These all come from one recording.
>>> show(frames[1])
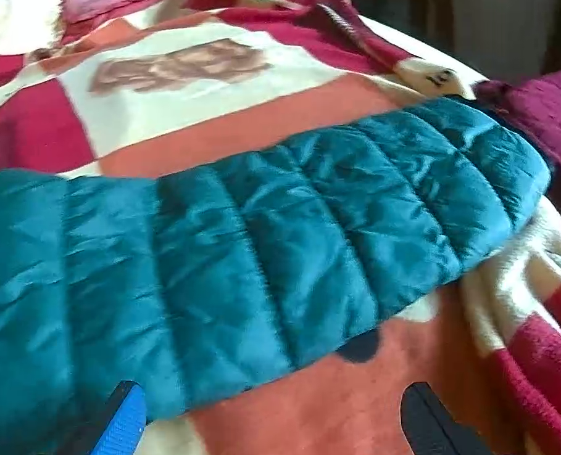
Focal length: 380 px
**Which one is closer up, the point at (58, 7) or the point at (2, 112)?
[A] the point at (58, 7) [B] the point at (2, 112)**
B

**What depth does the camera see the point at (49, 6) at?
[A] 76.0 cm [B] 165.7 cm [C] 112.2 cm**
A

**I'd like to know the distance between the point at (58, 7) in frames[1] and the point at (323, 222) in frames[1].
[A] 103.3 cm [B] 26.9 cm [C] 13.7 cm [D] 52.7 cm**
A

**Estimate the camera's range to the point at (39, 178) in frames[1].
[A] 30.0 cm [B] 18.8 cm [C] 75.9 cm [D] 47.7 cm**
B

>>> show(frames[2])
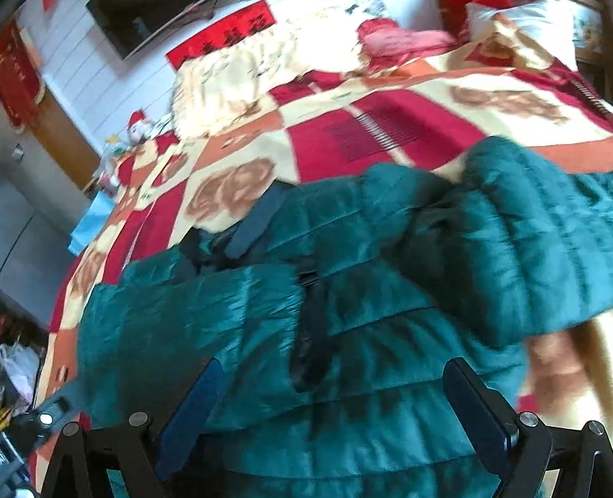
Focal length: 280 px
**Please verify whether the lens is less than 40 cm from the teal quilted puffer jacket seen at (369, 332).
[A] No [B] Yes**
B

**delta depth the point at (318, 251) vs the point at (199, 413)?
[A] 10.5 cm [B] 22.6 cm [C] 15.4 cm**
C

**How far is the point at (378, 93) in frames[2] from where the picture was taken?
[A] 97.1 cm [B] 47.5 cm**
B

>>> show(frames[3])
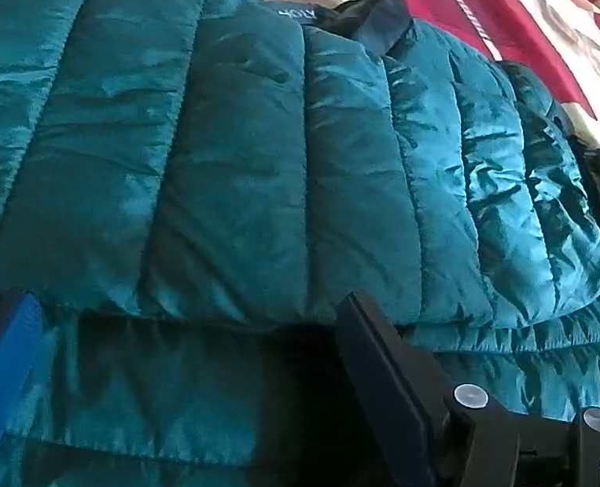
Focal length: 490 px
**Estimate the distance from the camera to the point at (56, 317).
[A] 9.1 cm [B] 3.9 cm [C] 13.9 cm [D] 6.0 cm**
C

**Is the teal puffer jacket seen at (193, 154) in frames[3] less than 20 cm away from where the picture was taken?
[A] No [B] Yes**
B

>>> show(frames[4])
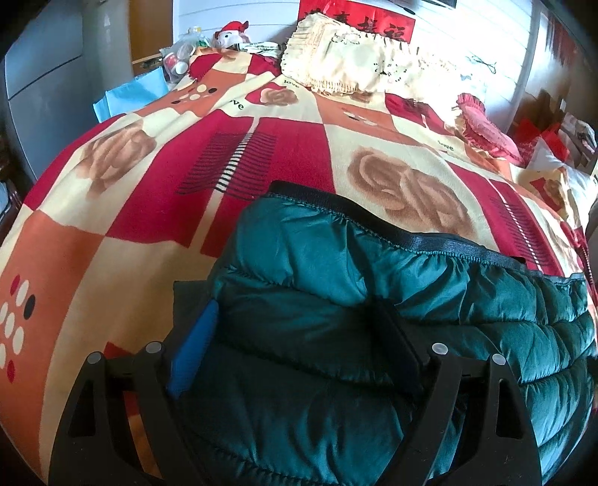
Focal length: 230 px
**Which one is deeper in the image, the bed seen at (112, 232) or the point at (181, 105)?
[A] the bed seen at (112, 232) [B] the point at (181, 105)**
B

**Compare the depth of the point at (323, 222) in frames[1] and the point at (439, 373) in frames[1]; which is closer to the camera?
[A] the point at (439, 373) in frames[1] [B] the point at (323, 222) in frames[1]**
A

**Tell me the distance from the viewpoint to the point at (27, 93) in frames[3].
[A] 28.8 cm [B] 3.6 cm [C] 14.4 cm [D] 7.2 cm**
C

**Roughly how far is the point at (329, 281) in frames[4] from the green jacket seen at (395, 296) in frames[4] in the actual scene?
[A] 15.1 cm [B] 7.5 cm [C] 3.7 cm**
C

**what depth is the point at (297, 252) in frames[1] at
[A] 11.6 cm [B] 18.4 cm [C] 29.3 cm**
B

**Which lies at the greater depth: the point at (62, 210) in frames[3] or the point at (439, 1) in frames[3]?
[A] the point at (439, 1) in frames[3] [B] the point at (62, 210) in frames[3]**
A

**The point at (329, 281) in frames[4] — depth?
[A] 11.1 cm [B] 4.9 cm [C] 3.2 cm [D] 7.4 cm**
A

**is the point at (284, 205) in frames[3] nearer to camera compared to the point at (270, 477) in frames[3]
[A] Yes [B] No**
B

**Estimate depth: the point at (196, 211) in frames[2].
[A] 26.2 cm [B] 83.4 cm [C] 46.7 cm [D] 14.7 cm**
C

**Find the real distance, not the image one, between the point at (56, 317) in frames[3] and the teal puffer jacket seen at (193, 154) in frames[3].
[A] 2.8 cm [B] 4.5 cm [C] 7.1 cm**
C

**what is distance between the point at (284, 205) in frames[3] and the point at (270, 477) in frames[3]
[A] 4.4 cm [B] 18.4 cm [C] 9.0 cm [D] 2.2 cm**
C

